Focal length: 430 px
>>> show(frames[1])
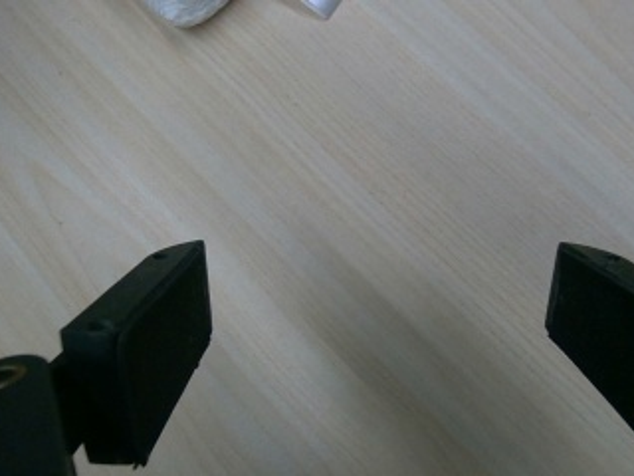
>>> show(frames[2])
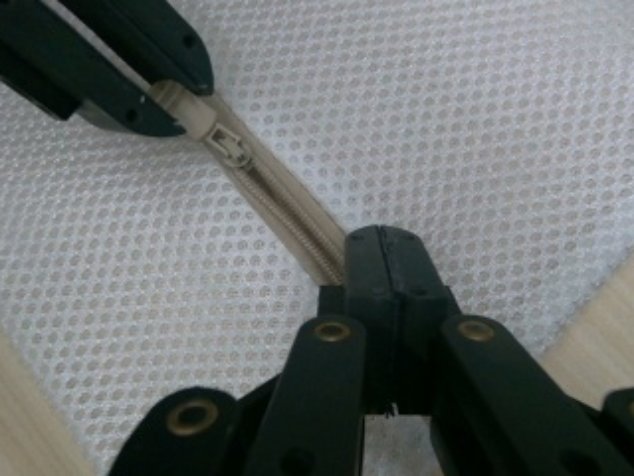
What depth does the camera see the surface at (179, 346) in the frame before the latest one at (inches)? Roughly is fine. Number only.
3
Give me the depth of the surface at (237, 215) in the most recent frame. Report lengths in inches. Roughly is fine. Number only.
5
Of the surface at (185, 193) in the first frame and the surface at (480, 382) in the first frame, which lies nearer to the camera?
surface at (480, 382) in the first frame
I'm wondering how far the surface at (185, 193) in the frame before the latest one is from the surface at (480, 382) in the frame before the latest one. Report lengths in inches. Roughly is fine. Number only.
5
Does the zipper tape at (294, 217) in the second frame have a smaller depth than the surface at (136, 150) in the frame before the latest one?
yes
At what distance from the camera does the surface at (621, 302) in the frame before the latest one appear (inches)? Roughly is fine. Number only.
3
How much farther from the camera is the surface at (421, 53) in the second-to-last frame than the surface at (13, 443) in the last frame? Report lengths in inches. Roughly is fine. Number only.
1
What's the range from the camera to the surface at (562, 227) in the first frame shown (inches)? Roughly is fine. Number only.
5
